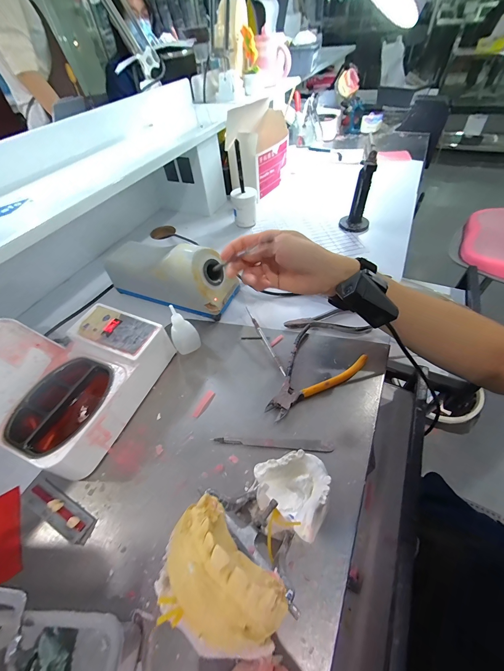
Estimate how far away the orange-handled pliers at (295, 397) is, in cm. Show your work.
Edge pixels: (309, 325), (265, 411)
Actual size across the view ≈ 12.3 cm
Apparent size = √((309 − 265)² + (411 − 325)²) = 97 px
Focal length ≈ 260 px
Depth = focal length × actual size / apparent size = 260 × 12.3 / 97 = 33.0 cm
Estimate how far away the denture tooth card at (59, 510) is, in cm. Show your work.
Edge pixels: (29, 485), (90, 536)
Actual size across the view ≈ 8.0 cm
Apparent size = √((90 − 29)² + (536 − 485)²) = 80 px
Depth = focal length × actual size / apparent size = 260 × 8.0 / 80 = 26.0 cm
